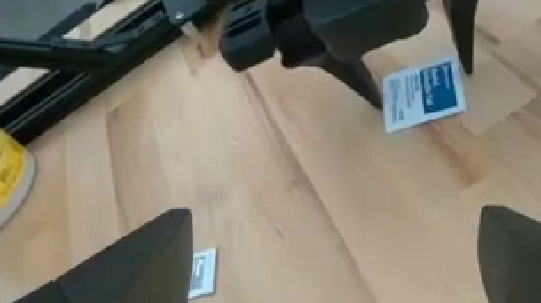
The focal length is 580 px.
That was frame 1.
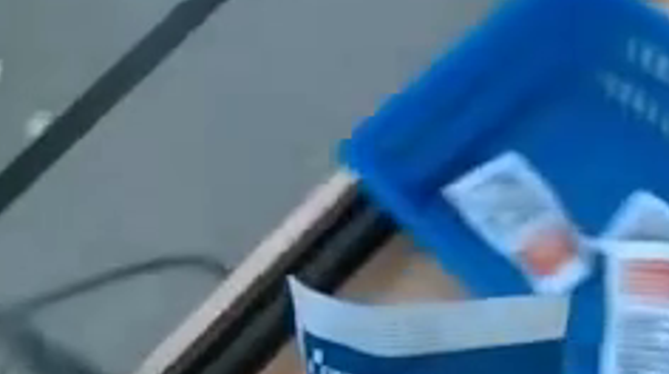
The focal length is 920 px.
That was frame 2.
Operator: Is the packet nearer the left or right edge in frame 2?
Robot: Right.
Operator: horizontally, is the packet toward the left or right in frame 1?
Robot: Right.
